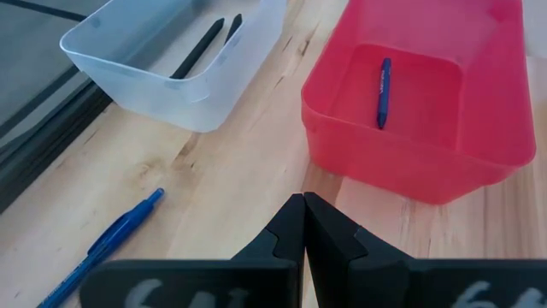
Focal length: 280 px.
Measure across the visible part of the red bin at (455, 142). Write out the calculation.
Actual size ≈ 13.2 cm
Opposite edges: (302, 102), (529, 102)
Apparent size = 529 − 302 = 227 px
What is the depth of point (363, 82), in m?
0.27
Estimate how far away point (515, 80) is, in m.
0.18
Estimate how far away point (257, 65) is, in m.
0.27
